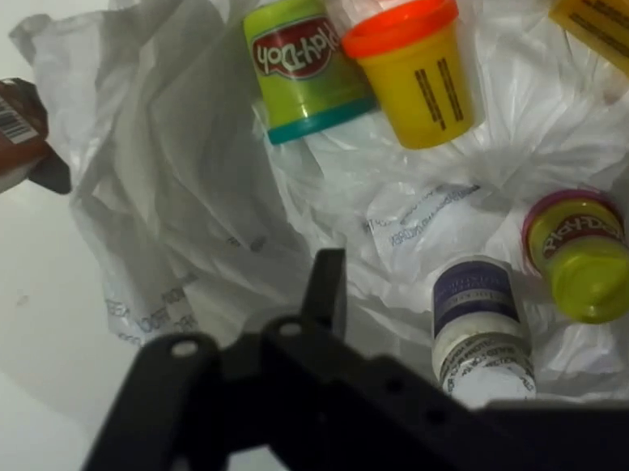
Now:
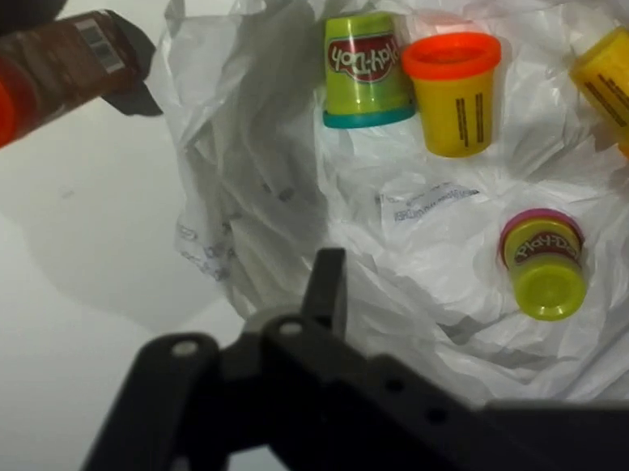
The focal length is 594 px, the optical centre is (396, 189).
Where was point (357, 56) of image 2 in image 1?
[286, 49]
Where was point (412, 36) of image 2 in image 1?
[353, 19]
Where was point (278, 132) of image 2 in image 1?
[232, 170]
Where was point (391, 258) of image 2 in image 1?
[401, 293]
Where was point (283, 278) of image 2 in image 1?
hidden
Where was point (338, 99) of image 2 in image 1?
[279, 107]
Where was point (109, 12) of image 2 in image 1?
[16, 80]
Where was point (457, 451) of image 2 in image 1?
on the gripper
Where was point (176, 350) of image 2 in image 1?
on the gripper
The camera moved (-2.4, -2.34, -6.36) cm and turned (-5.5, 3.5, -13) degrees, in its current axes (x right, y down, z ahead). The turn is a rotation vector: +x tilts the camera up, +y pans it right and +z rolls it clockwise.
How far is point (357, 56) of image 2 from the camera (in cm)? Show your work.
Same point in image 1: (286, 49)
Lens distortion: small
Corrected for the turn = (286, 49) rotated by (5.5, -3.5, 13) degrees = (287, -41)
Parallax in y = -41 - 56 = -97 px
Pixels from centre = -41 - 189 = -230 px
Depth = (focal length * move down - pixels from centre * move ahead) / parallax = (594 * (-2.34) - (-230) * (-6.36)) / (-97) = (-1389.96 - 1462.8) / (-97) = -2852.76 / (-97) = 29.4 cm
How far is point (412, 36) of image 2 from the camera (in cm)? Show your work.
Same point in image 1: (353, 19)
Lens distortion: small
Corrected for the turn = (353, 19) rotated by (5.5, -3.5, 13) degrees = (362, -55)
Parallax in y = -55 - 36 = -91 px
Pixels from centre = -55 - 189 = -244 px
Depth = (focal length * move down - pixels from centre * move ahead) / parallax = (594 * (-2.34) - (-244) * (-6.36)) / (-91) = (-1389.96 - 1551.84) / (-91) = -2941.8 / (-91) = 32.3 cm
